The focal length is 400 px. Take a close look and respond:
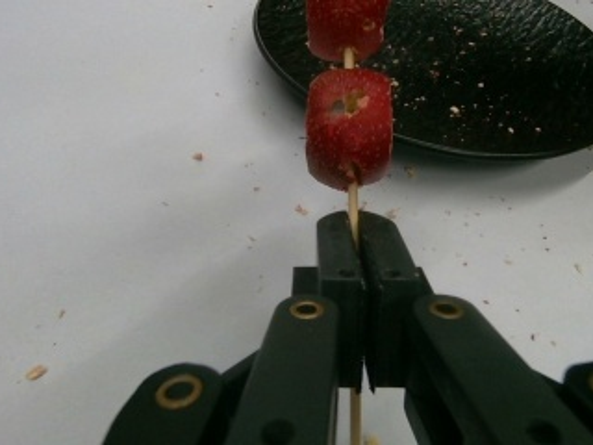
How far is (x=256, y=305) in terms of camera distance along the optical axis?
14.2 cm

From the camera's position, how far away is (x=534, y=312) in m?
0.147

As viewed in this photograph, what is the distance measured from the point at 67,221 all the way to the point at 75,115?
6.5 centimetres

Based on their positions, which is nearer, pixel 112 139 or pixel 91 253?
pixel 91 253

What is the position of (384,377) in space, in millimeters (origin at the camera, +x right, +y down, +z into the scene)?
(17, 30, 77)

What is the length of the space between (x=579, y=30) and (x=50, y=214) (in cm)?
30.9

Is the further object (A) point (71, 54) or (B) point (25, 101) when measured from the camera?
(A) point (71, 54)

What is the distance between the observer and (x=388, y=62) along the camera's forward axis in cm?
22.8

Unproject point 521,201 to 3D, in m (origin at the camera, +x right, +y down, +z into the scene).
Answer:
(0.104, -0.010, 0.181)

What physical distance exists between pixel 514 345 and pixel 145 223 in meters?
0.144

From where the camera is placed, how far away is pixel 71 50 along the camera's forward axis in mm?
227

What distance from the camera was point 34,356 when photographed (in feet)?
0.418

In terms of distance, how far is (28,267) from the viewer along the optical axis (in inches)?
5.73

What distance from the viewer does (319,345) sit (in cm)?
6.2

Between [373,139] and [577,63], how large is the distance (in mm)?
224

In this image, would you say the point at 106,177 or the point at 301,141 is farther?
the point at 301,141

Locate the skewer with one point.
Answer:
(351, 199)

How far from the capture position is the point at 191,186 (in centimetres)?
17.3
